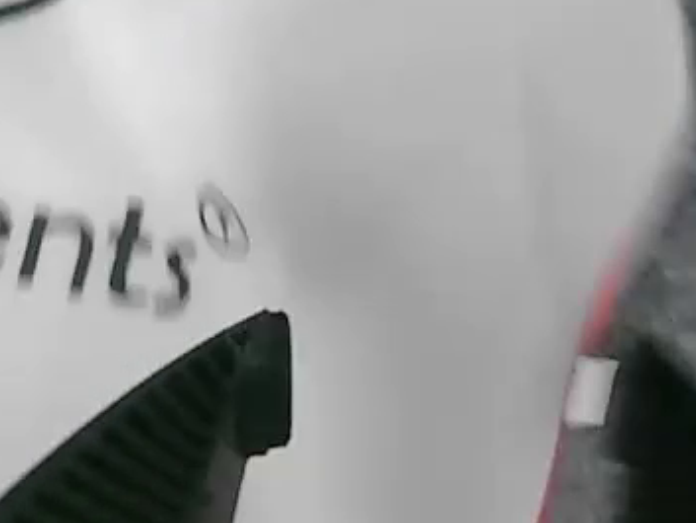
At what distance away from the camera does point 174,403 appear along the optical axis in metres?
0.11

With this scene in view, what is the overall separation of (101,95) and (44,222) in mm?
28

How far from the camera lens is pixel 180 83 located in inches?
6.98

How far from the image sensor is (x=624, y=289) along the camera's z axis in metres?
0.20

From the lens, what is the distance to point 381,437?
0.19 meters

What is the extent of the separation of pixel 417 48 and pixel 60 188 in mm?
78

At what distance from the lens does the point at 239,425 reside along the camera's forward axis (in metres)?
0.11

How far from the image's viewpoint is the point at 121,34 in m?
0.18

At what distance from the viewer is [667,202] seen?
19.6 cm

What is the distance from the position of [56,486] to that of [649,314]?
0.15 metres

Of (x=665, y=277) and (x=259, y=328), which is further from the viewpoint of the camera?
(x=665, y=277)

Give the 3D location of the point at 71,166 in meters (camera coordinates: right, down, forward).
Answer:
(-0.056, -0.019, 0.180)

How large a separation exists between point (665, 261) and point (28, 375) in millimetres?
140

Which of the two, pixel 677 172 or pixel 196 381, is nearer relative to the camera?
pixel 196 381

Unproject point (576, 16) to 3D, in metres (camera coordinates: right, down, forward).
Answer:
(0.047, -0.051, 0.180)

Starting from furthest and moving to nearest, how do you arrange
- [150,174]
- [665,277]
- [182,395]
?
[665,277] → [150,174] → [182,395]

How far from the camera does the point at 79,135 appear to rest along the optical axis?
0.586ft

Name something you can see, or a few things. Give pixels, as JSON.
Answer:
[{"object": "folded white printed shirt", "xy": [304, 117]}]
